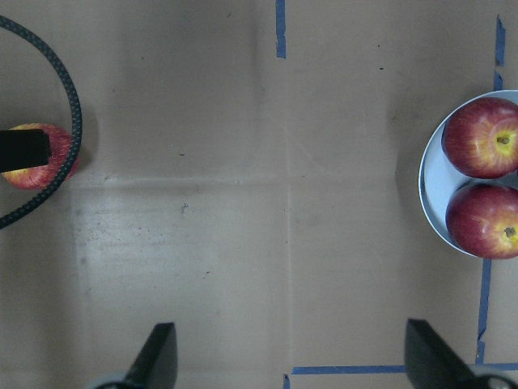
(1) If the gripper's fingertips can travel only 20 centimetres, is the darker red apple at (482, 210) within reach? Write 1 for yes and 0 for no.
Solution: 0
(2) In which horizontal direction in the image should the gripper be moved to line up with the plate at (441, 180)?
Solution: right
